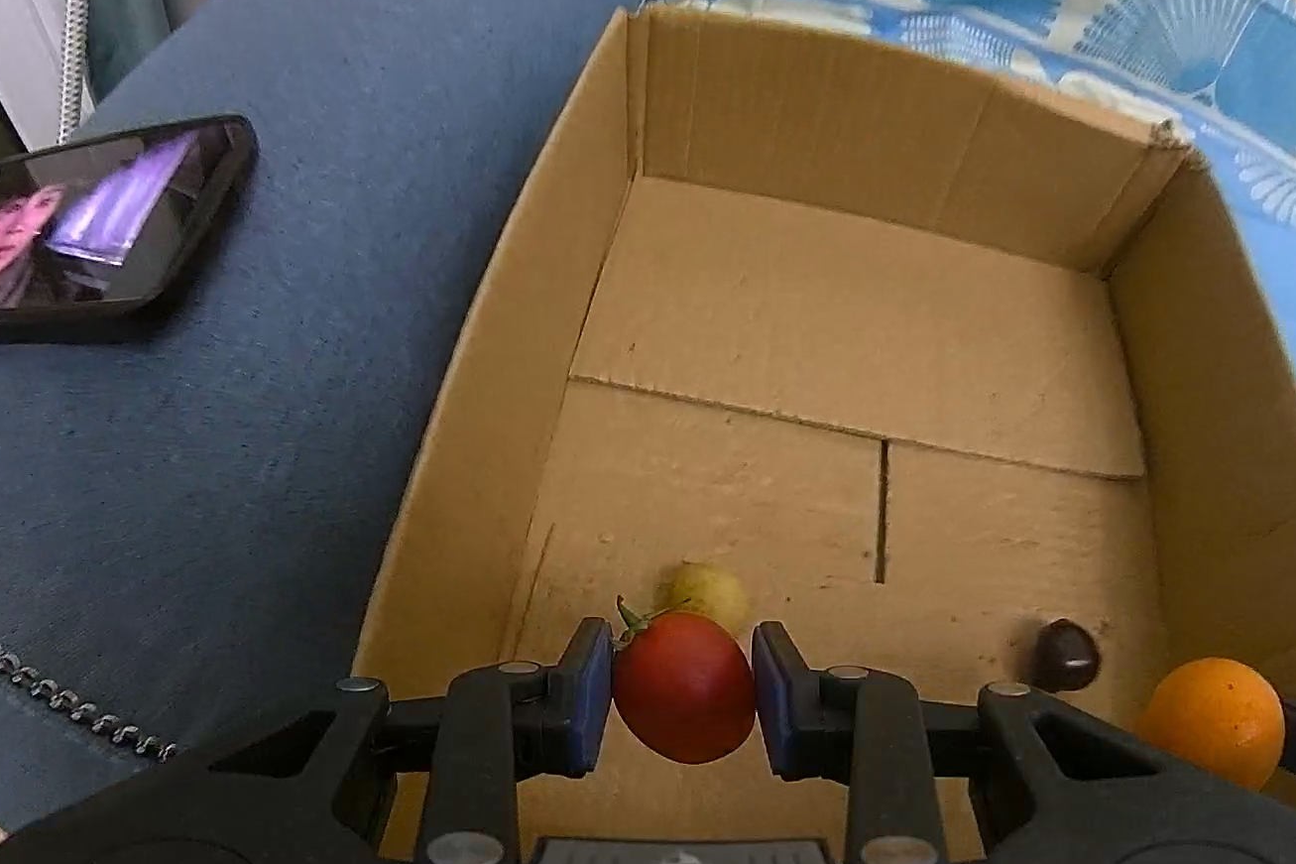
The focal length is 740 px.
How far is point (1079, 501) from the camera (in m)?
0.29
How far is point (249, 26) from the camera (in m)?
0.22
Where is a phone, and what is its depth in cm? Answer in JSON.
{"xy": [73, 233], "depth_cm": 14.6}
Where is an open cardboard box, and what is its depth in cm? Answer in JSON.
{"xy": [1204, 352], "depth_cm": 26.2}
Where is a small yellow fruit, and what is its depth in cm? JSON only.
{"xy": [708, 590], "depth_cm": 24.0}
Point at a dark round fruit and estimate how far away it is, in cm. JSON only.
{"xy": [1067, 655], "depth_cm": 23.5}
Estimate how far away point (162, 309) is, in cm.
14.6
